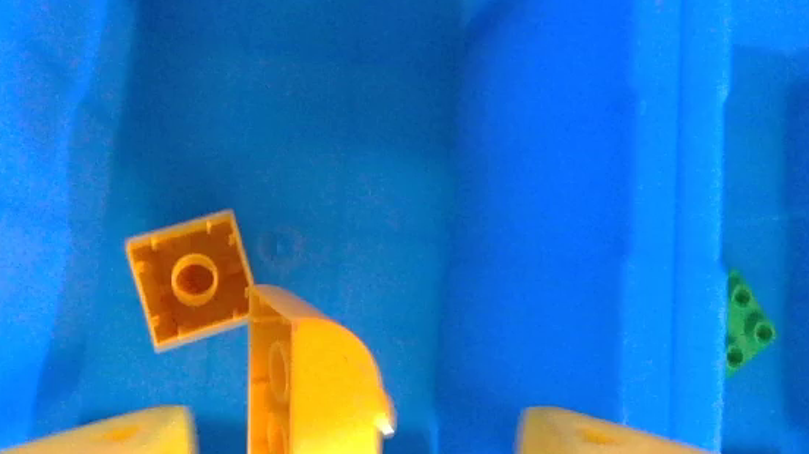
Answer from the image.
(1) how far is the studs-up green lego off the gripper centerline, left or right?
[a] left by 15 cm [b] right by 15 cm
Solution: [b] right by 15 cm
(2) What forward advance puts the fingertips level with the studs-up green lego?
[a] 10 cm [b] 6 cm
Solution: [a] 10 cm
